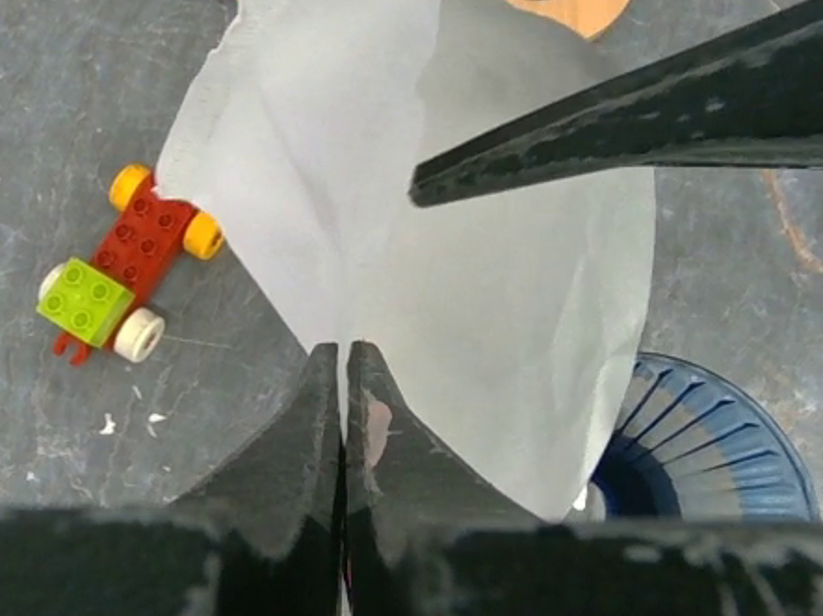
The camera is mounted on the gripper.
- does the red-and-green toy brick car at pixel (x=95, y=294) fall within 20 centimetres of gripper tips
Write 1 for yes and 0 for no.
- 0
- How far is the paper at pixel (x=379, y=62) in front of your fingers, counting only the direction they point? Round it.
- Projected onto the approach axis, the distance from the fingertips to the paper at pixel (x=379, y=62) comes to 0.02 metres.
